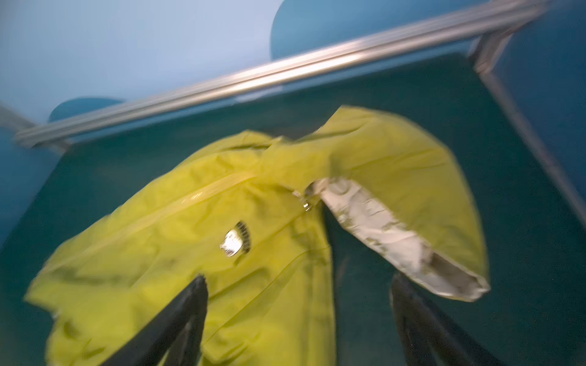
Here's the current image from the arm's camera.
(1) What's the camera depth reading for point <431, 70>? In centimetres, please.
Solution: 39.9
(2) Along the viewing direction, how far away is point <216, 319>? In centimetres, please.
Solution: 26.2
(3) Point <181, 224> and point <238, 125>: which one is nearer to the camera?
Solution: point <181, 224>
(4) Guess how far point <120, 212> is from the lens. In centimetres, please.
Solution: 35.4
